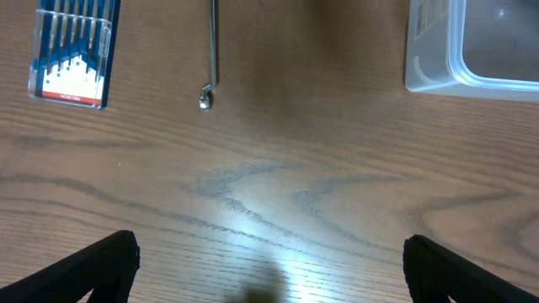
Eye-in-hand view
Please tell me the depth of the container at (472, 49) as seen from the camera. [cm]
approx. 26.2 centimetres
So how far away from us is the screwdriver at (51, 49) in this picture, in cm?
approx. 27.2 centimetres
Where does the screwdriver at (51, 49) lie vertically with respect to the gripper's line of approach, according to the wrist camera, in cm?
4.5 centimetres up
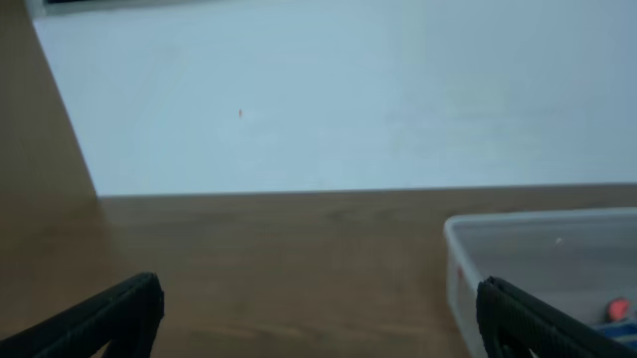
Please tell me the depth of the container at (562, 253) as seen from the camera. [cm]
approx. 36.3 centimetres
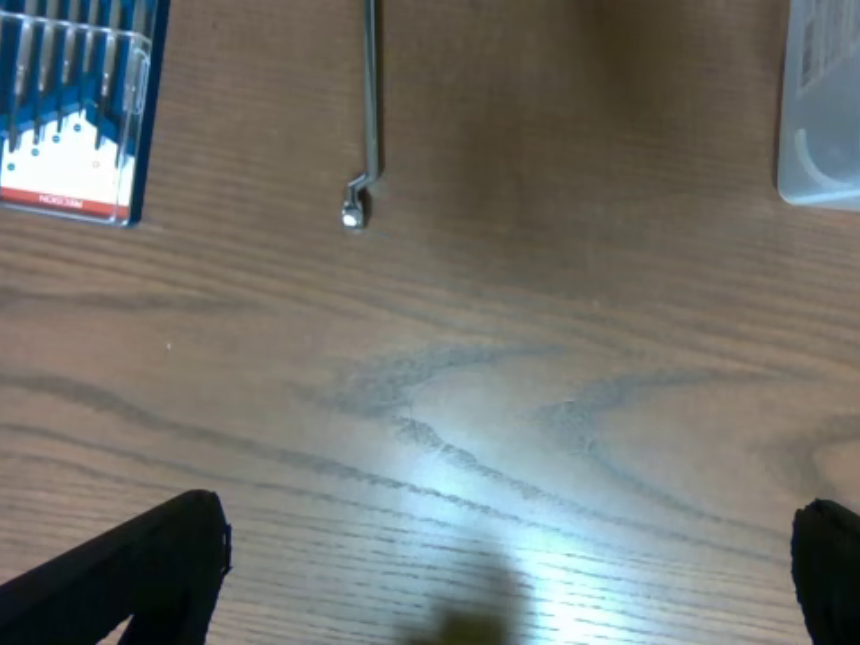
Please tell me the depth of the thin metal key at (353, 217) as seen from the camera. [cm]
approx. 26.8 centimetres
